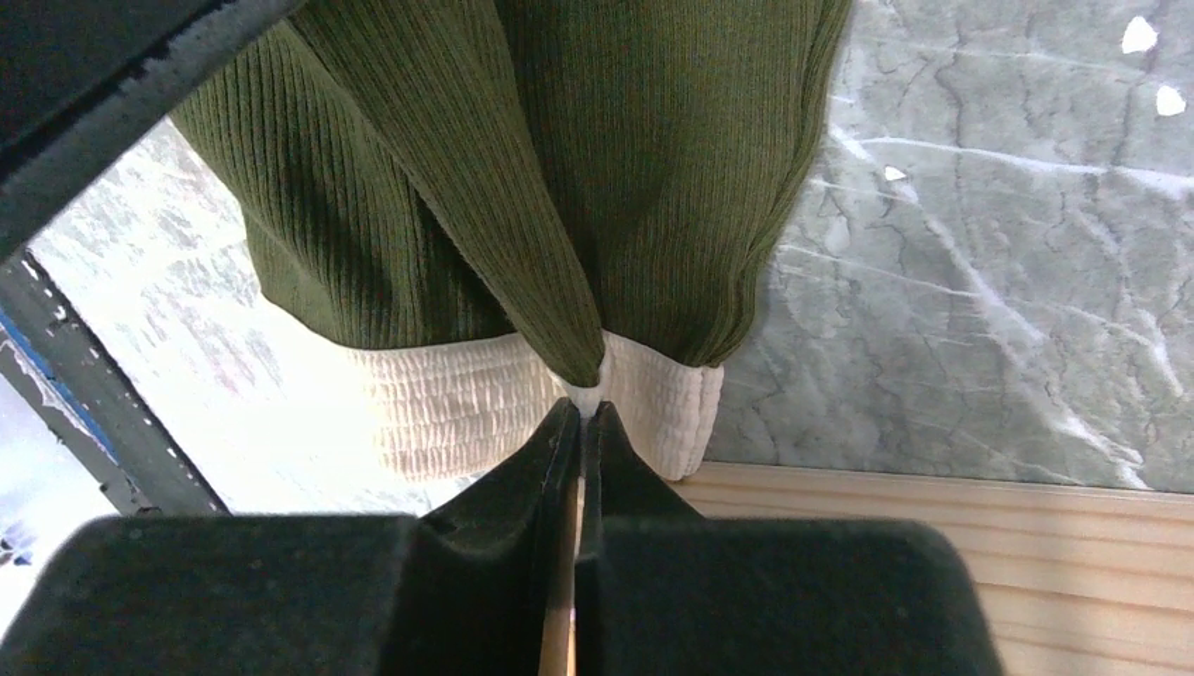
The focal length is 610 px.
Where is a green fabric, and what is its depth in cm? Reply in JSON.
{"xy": [507, 165], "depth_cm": 11.9}
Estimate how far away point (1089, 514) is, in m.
0.121
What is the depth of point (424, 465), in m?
0.149
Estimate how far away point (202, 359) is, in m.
0.247
